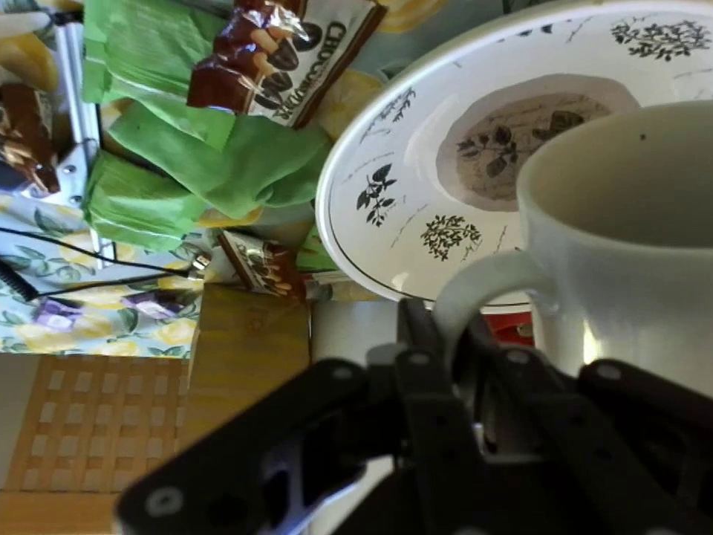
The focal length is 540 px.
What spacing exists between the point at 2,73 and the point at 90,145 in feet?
0.232

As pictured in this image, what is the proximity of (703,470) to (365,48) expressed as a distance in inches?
12.36

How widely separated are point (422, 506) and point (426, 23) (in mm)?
325

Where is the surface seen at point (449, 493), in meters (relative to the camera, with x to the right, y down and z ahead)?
(0.013, 0.032, 0.076)

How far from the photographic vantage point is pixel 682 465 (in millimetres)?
106

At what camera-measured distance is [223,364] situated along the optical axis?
55.6 centimetres

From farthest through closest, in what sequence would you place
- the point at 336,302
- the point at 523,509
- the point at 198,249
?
the point at 336,302 → the point at 198,249 → the point at 523,509

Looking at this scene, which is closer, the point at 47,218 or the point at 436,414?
the point at 436,414

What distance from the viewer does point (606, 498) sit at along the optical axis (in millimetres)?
77

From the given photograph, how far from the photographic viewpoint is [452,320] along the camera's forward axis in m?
0.150

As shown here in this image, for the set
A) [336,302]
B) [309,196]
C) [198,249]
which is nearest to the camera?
[309,196]

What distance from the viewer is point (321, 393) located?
0.111 m

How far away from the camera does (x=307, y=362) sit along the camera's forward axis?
1.930 ft

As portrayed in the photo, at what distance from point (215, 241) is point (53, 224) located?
5.81 inches

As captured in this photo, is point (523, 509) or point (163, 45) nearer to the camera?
point (523, 509)

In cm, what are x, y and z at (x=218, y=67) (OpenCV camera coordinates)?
(-8.3, -12.1, 32.7)

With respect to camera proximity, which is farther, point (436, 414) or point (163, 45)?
point (163, 45)

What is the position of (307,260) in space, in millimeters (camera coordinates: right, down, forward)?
(-49, -7, 538)

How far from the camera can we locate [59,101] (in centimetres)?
37.0

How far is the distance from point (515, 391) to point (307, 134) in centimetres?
31.4

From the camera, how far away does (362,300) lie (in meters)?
0.609

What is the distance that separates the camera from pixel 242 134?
0.383 meters

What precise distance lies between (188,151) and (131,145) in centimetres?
4.2
